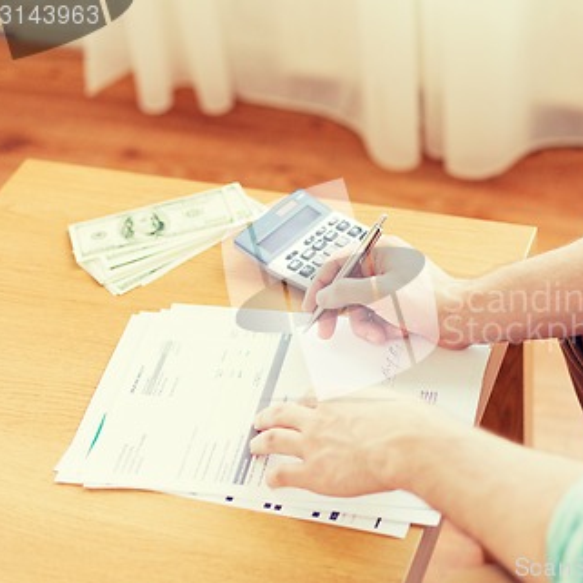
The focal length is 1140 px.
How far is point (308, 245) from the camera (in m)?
1.189
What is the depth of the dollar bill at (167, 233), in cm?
122.7
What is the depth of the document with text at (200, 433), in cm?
103.5
